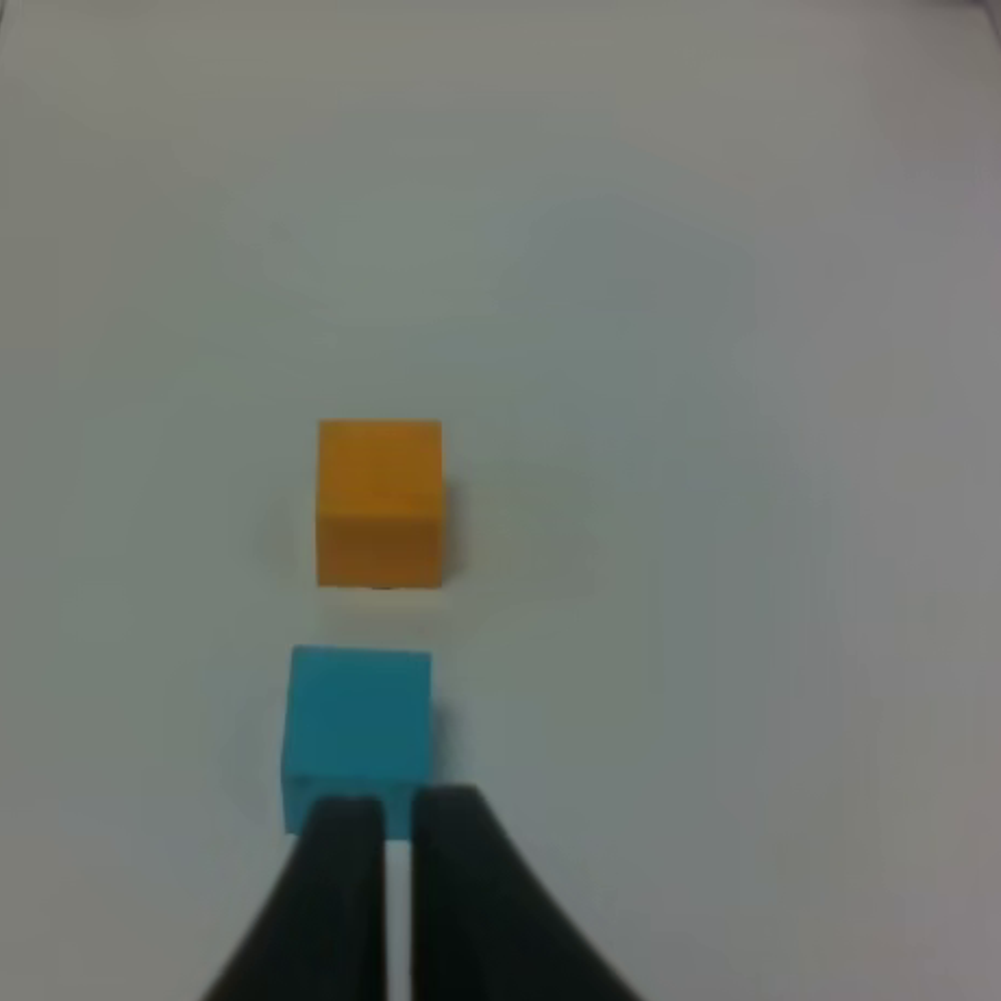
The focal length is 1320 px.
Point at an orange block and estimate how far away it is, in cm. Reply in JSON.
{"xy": [377, 466], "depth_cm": 42.5}
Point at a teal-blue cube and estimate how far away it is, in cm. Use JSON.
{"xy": [360, 723], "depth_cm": 37.0}
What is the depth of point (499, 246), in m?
0.547
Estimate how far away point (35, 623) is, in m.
0.433
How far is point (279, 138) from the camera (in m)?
0.592
